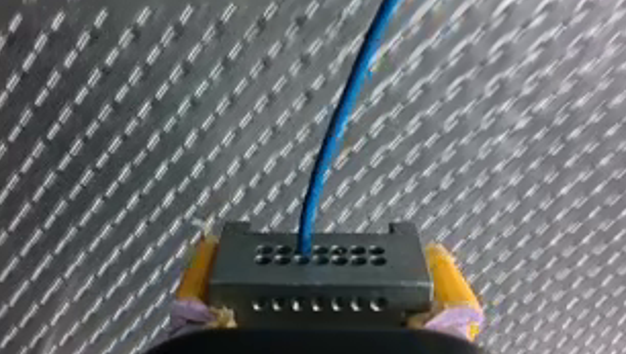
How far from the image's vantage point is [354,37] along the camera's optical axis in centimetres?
30.0

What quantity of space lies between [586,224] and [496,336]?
0.107 meters

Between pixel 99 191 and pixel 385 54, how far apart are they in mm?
175

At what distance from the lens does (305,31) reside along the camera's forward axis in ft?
0.975

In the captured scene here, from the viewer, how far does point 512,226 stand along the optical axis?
1.232 feet

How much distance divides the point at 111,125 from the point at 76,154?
2.7 centimetres

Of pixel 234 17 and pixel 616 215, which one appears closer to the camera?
pixel 234 17

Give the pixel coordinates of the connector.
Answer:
(318, 271)

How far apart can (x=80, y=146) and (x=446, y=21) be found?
0.654ft

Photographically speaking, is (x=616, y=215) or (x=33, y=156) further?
(x=616, y=215)

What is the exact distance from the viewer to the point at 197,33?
0.968 feet

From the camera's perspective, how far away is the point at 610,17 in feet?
0.989

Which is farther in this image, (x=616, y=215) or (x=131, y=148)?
(x=616, y=215)

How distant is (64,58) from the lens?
298 mm

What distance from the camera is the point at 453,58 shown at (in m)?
0.309

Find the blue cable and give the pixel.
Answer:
(342, 123)

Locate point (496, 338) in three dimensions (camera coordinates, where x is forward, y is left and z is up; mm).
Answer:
(435, -129, -113)

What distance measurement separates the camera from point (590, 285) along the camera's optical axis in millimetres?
409

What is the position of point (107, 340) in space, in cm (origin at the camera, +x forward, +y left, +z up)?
(41.6, 13.8, -11.0)
